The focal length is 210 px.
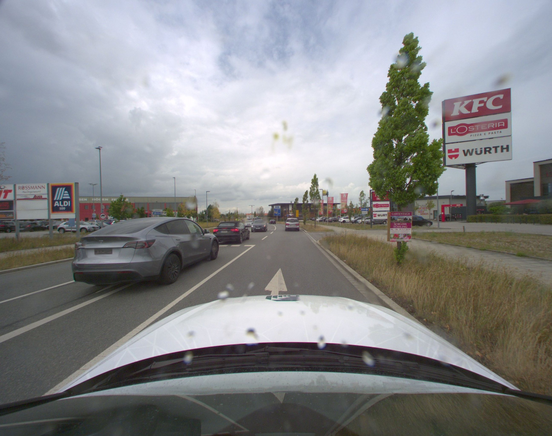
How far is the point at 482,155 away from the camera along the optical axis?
103 ft

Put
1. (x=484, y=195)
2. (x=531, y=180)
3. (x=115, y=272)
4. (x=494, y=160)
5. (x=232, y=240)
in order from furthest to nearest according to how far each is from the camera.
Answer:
1. (x=484, y=195)
2. (x=531, y=180)
3. (x=494, y=160)
4. (x=232, y=240)
5. (x=115, y=272)

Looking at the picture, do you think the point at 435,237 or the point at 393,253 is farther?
the point at 435,237

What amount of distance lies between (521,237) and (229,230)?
1788 centimetres

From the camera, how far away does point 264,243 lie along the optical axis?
1323 centimetres

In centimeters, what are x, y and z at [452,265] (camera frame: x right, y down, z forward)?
(457, 126, 546)

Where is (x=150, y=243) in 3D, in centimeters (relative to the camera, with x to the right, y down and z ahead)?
(-277, 56, 443)

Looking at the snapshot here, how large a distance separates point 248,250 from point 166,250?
5.58 metres

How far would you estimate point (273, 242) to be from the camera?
44.5 feet

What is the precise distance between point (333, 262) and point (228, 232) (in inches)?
287

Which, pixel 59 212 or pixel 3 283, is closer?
pixel 3 283

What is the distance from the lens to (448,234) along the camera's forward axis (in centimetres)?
1404

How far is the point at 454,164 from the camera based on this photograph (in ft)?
107

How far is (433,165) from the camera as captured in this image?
203 inches

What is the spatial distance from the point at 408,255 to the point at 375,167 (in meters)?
3.47

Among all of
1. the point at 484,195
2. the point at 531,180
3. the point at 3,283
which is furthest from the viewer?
the point at 484,195

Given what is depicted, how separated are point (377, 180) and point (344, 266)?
8.60 feet

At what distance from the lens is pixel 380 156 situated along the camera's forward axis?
5.80 m

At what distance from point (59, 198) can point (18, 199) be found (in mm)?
3483

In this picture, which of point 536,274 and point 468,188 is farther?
point 468,188

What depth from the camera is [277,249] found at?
10252 millimetres

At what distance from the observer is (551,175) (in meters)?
33.0

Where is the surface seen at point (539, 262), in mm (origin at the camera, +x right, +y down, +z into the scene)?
(7363, 1270, 5862)
